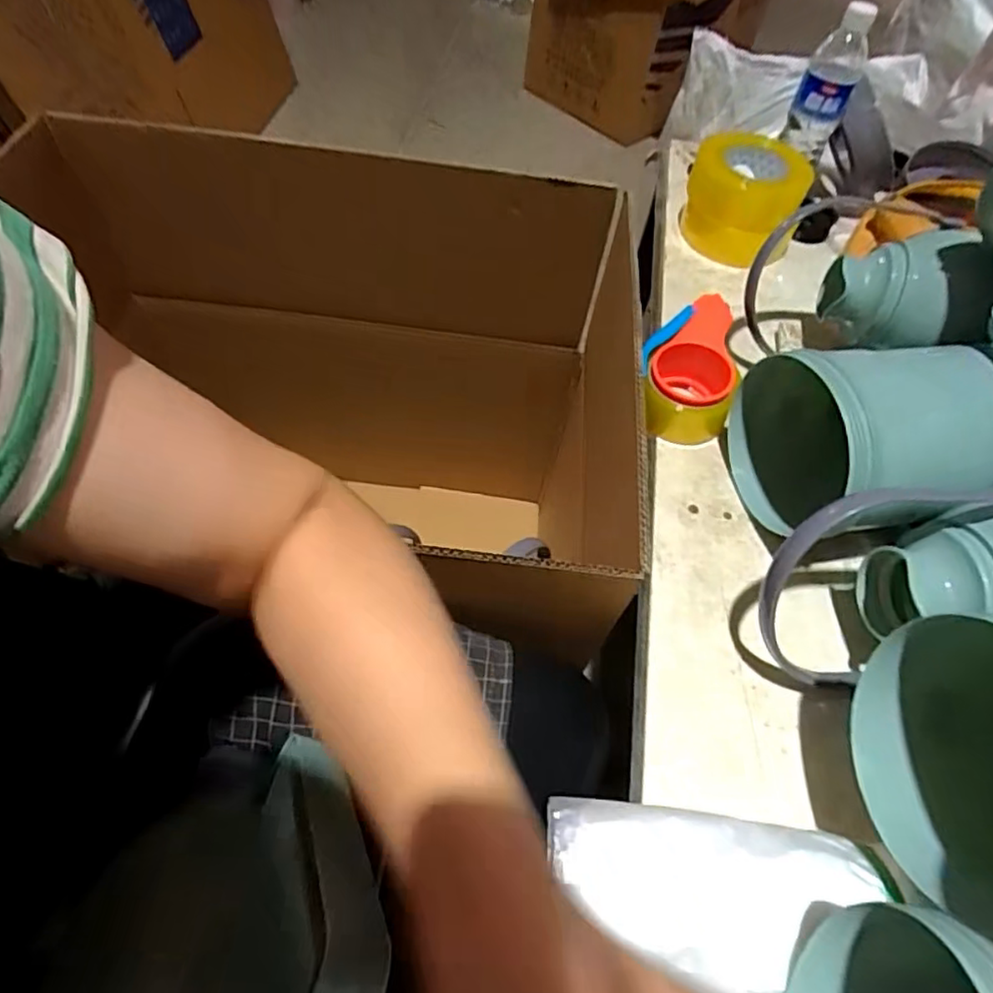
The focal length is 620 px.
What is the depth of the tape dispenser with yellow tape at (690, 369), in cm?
64.0
